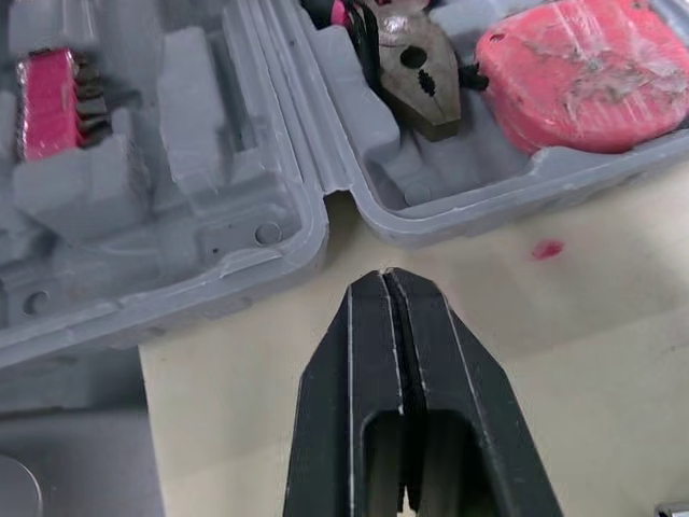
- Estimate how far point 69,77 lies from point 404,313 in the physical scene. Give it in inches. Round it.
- Looks like 5 in.
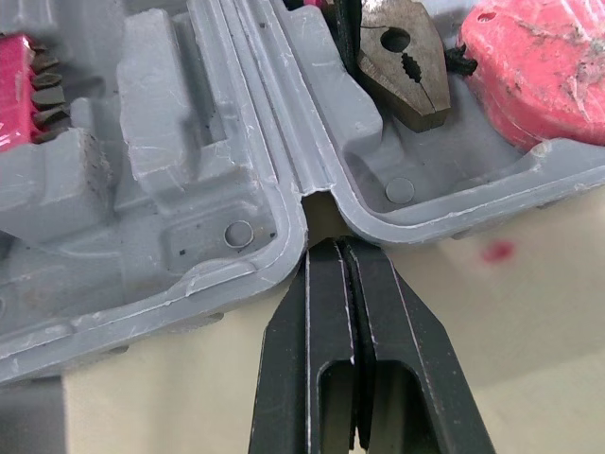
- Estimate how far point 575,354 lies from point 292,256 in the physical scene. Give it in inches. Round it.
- Looks like 3 in.
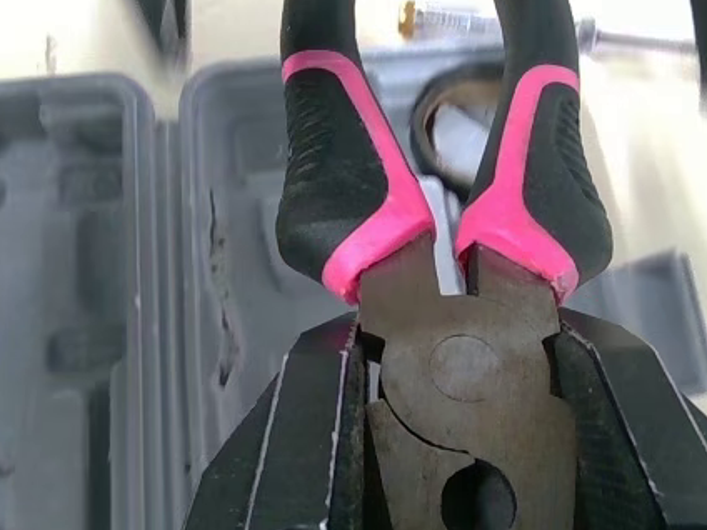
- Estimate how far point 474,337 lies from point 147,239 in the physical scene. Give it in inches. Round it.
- Looks like 5 in.
